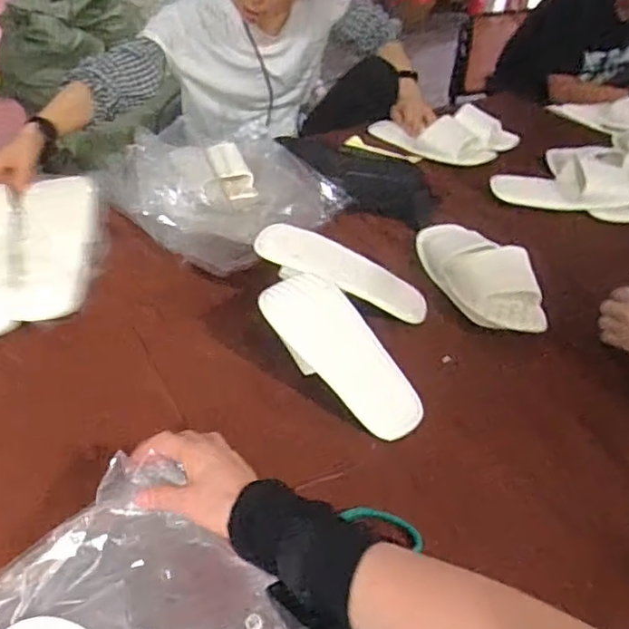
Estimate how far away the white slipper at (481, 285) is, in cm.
83.7
